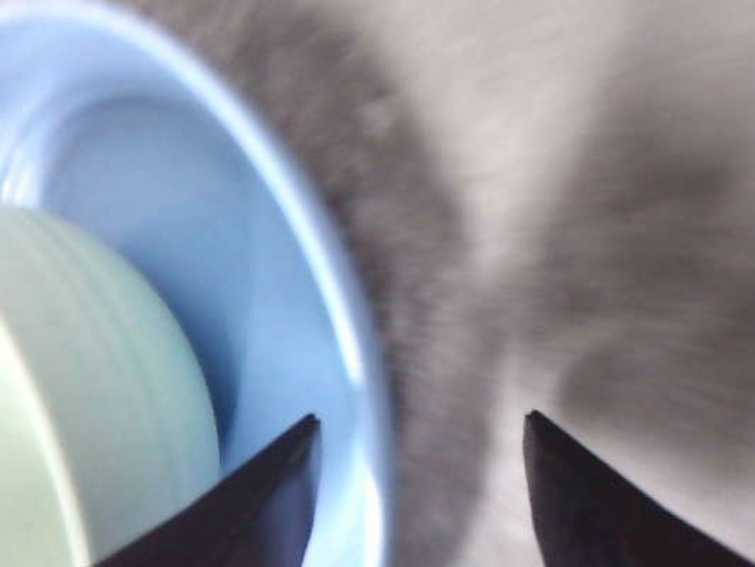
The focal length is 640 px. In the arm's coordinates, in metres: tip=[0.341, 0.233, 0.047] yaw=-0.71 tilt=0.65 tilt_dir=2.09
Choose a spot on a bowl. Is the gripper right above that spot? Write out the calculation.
Bowl: at (54, 413)
Spot straight below the gripper: (471, 408)
Error right in the picture ≈ -0.050 m
Error up in the picture ≈ 0.006 m
Picture right, in the arm's axes = (cos(yaw), sin(yaw)) = (cos(-0.71), sin(-0.71)) = (0.758, -0.652)
Picture up, in the arm's axes = (-sin(yaw), cos(yaw)) = (0.652, 0.758)
Move = error right × picture right + error up × picture up = -0.050 × (0.758, -0.652) + 0.006 × (0.652, 0.758) = (-0.034, 0.037) m
Target = tip + move = (0.341, 0.233) + (-0.034, 0.037) = (0.307, 0.270) m
Length of the move = √((-0.034)² + 0.037²) = 0.050 m
Lined up (within 0.02 m)? 0.050 ≥ 0.02, so no
